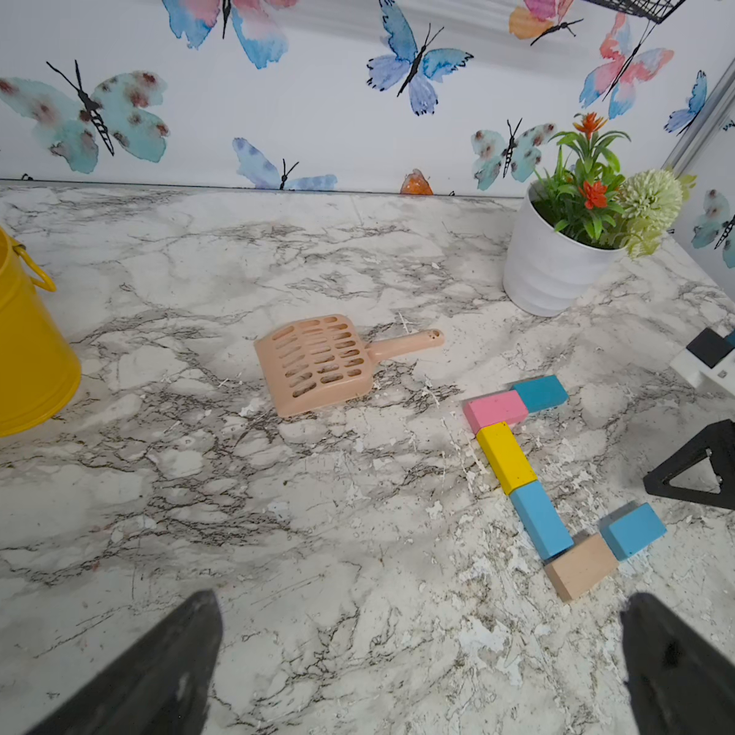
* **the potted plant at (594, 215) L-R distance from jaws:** right 18.2 cm
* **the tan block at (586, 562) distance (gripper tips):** 29.6 cm
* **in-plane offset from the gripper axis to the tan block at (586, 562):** right 13.8 cm, down 19.5 cm
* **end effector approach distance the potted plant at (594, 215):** 38.7 cm
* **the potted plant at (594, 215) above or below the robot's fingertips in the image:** above
